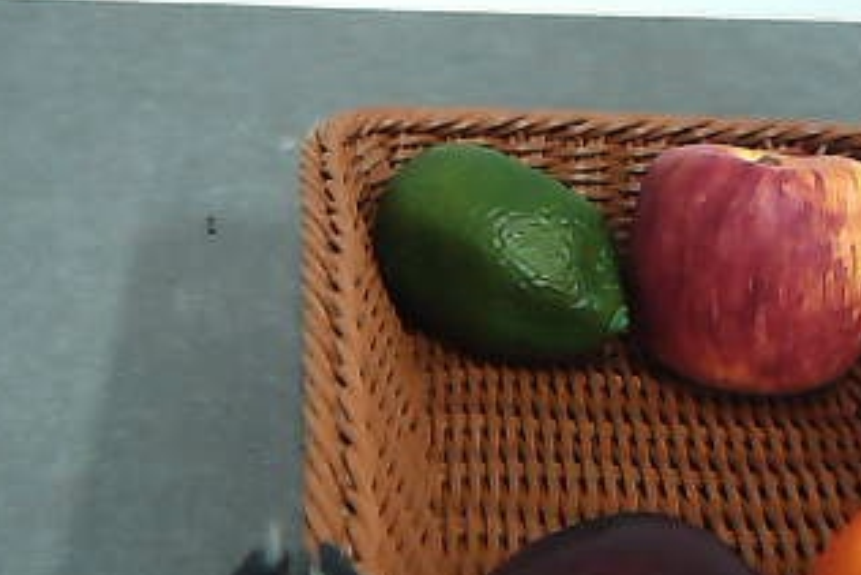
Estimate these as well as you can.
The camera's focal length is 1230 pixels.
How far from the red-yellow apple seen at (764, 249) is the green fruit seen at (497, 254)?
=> The green fruit seen at (497, 254) and the red-yellow apple seen at (764, 249) are 0.071 m apart.
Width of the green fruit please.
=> The green fruit is approximately 0.057 m in width.
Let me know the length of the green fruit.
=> Lengthwise, the green fruit comes in at around 0.082 m.
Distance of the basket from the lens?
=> Relative to the camera, the basket sits at a depth of 0.337 m.
